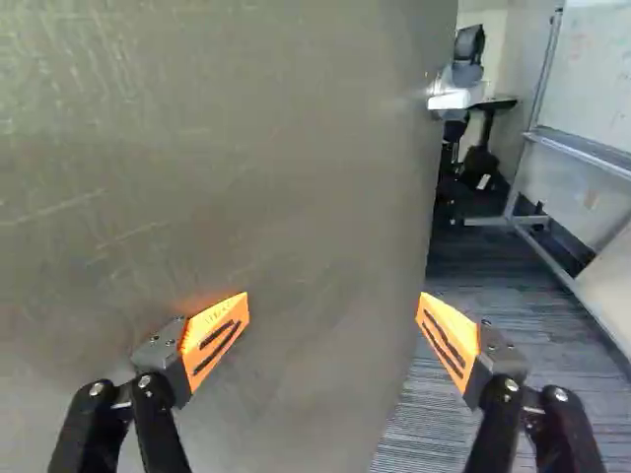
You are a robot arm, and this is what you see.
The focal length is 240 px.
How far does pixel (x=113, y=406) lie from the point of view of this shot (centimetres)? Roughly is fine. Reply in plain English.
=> Looking through the camera, pixel (x=113, y=406) is about 10 centimetres away.
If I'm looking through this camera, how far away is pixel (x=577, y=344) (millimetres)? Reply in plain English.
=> From the viewpoint of this photo, pixel (x=577, y=344) is 964 millimetres away.
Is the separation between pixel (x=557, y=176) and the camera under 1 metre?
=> no
